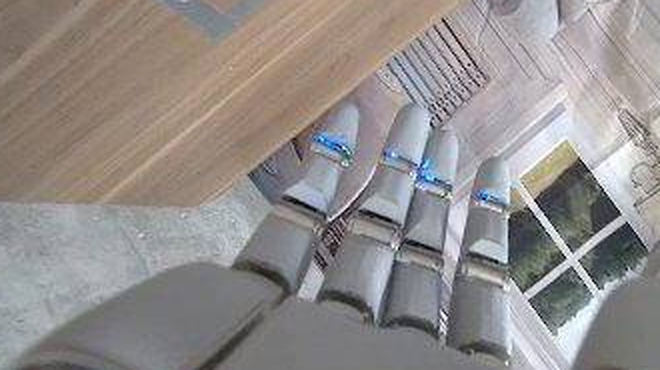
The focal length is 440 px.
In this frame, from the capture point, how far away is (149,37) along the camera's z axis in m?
0.361

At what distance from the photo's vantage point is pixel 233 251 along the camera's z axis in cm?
66.8

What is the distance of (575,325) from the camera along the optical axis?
0.537 m

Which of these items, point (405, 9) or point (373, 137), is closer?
point (405, 9)

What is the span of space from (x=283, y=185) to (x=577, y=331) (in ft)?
1.476

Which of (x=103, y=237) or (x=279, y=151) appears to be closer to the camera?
(x=103, y=237)

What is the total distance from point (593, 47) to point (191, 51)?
47.0cm

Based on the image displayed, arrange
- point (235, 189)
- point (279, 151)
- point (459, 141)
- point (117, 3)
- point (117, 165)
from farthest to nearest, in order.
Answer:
1. point (235, 189)
2. point (279, 151)
3. point (459, 141)
4. point (117, 165)
5. point (117, 3)

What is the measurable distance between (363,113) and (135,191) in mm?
283

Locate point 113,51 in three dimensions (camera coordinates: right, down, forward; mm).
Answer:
(-141, -82, 356)

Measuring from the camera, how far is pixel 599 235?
528mm

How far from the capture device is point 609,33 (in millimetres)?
525

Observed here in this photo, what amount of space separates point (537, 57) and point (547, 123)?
8.2cm

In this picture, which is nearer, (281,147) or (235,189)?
(281,147)

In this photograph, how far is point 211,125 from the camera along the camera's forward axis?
0.500 m

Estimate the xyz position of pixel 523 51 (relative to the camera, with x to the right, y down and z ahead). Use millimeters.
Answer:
(258, -166, 567)

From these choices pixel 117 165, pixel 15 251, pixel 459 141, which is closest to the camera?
pixel 15 251

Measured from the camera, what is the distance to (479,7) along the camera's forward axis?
1.928 feet

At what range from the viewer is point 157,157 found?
0.500 meters

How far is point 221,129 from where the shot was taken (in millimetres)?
520

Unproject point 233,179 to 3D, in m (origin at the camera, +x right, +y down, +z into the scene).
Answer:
(-0.121, -0.004, 0.647)

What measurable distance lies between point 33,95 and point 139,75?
0.065 metres

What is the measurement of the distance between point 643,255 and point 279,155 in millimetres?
509
